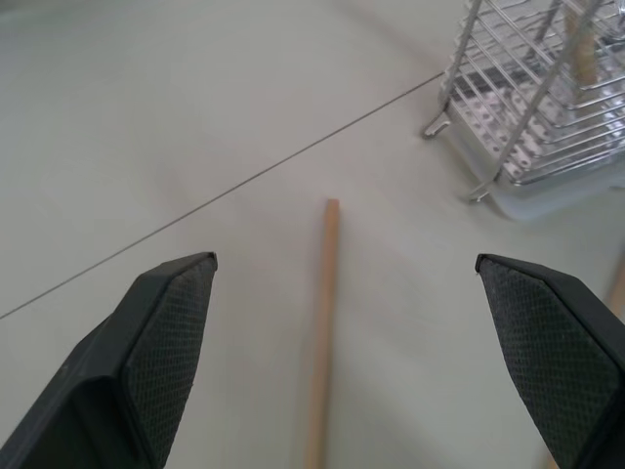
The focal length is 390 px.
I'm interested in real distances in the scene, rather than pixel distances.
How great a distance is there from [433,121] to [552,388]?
0.663ft

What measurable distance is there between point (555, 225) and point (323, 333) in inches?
5.50

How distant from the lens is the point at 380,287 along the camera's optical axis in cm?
19.7

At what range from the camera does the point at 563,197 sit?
21.7 cm

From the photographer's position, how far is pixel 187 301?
8.3 centimetres

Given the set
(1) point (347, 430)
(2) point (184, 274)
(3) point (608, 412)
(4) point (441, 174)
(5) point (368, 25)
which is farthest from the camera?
(5) point (368, 25)

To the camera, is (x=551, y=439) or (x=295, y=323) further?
(x=295, y=323)

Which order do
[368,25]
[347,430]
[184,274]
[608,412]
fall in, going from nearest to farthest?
[608,412] → [184,274] → [347,430] → [368,25]

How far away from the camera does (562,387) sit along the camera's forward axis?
6.8 cm

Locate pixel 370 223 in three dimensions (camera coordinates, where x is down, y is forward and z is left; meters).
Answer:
(-0.006, 0.217, -0.033)

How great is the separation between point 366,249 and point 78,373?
0.541ft

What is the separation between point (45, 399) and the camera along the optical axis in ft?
0.182

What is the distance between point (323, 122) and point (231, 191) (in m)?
0.078

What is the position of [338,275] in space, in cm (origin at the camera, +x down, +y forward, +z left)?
(2.1, 20.2, -1.4)

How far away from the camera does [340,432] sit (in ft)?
0.543

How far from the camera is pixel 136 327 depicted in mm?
64

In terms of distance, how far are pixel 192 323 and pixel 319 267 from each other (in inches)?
4.81

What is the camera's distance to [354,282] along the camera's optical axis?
0.199m

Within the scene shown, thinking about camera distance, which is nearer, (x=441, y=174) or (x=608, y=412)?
(x=608, y=412)

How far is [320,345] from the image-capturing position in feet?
0.601

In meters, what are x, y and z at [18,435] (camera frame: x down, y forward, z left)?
(0.027, 0.052, 0.040)

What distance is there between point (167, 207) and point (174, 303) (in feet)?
0.558

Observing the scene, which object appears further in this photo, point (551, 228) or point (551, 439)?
point (551, 228)
